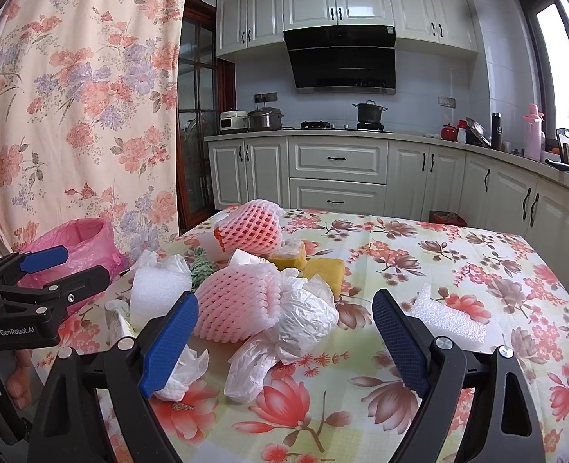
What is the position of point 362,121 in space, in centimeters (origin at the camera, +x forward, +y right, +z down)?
(168.5, 61.4, -86.0)

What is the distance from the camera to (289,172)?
5.981 feet

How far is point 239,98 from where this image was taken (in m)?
2.273

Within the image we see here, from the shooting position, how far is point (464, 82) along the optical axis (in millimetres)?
1393

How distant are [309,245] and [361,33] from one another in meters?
1.893

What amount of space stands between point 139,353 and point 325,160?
5.725 feet

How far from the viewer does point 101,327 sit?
0.236m

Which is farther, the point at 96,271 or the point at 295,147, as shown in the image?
the point at 295,147

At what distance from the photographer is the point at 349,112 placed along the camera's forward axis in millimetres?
1929

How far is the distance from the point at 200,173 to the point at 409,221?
2.173 metres

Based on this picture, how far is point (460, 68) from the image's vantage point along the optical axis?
4.417 ft

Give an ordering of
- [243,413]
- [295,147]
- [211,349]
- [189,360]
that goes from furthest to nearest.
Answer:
[295,147] > [211,349] > [189,360] > [243,413]

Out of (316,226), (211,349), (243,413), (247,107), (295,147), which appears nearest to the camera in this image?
(243,413)

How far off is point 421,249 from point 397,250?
0.161ft

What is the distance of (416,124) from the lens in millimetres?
1740

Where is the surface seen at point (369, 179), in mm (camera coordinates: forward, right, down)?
(1616, 601, -367)

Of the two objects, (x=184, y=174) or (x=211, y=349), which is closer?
(x=211, y=349)

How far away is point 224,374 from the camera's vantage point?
19.5cm

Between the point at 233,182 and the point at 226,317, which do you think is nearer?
the point at 226,317

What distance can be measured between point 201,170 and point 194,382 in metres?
2.337

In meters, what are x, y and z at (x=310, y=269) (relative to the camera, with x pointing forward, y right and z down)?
(0.300, 0.033, 0.048)

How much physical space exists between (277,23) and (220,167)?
1.412m

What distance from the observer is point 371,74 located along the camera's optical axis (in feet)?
5.274
